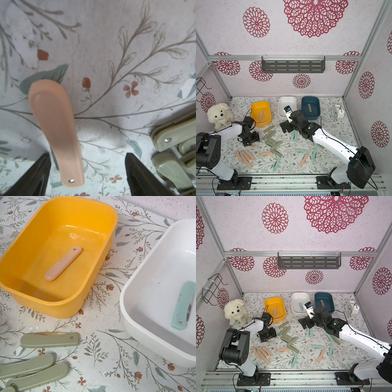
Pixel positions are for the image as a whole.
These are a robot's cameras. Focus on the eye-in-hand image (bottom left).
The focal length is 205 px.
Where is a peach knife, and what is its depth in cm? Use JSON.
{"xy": [63, 263], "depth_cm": 41.8}
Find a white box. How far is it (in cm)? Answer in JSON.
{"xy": [164, 348], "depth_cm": 27.7}
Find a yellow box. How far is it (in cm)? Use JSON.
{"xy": [56, 310], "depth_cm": 33.0}
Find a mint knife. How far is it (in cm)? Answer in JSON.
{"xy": [184, 305], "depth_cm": 36.4}
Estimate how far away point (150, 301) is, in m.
0.378
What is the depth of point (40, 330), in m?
0.369
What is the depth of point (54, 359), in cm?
33.4
